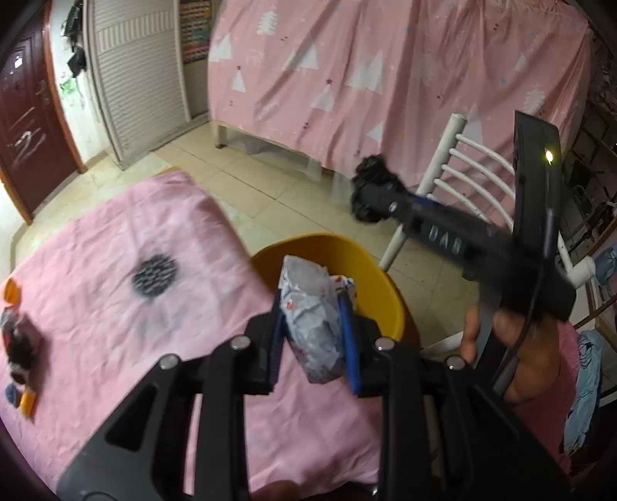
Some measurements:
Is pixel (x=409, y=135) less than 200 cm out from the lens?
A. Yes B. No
A

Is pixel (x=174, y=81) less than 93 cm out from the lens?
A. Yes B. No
B

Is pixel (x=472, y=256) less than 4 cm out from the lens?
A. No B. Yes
A

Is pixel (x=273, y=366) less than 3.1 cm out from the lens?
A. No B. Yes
A

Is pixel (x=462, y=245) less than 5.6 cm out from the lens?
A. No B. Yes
A

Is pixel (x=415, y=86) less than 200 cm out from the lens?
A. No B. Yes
B

